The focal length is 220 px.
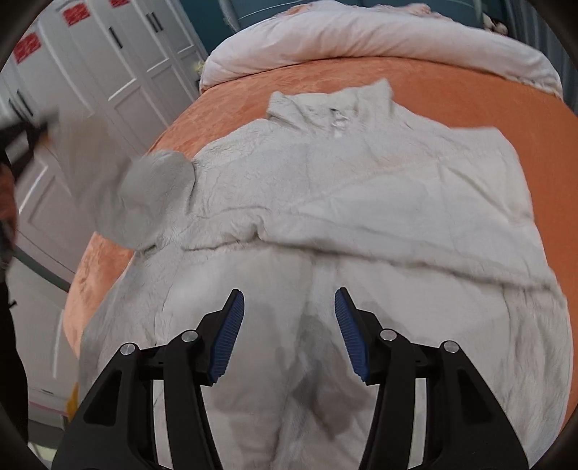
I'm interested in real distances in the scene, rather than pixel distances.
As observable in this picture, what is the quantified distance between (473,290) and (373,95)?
291 millimetres

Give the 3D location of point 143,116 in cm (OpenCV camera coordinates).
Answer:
(-96.9, -80.3, 108.0)

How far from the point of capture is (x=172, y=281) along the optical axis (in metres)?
0.215

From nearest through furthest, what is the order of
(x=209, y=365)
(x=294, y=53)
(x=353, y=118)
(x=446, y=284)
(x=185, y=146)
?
(x=209, y=365), (x=446, y=284), (x=353, y=118), (x=185, y=146), (x=294, y=53)

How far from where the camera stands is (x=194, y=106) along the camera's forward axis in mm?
716

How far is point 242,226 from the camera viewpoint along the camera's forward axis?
0.698ft

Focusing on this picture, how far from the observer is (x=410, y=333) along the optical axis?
0.139 metres

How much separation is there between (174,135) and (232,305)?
0.672m

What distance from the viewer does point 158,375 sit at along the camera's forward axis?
0.060m

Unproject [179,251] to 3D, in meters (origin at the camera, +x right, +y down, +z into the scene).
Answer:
(-0.128, 0.016, 0.235)

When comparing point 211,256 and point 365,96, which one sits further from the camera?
point 365,96

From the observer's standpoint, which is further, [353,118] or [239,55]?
[239,55]

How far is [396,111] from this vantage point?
0.805ft

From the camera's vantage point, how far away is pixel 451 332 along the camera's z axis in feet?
0.425

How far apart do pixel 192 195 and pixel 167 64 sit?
67.71 inches

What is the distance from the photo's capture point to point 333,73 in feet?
1.582

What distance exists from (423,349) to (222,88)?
982 millimetres
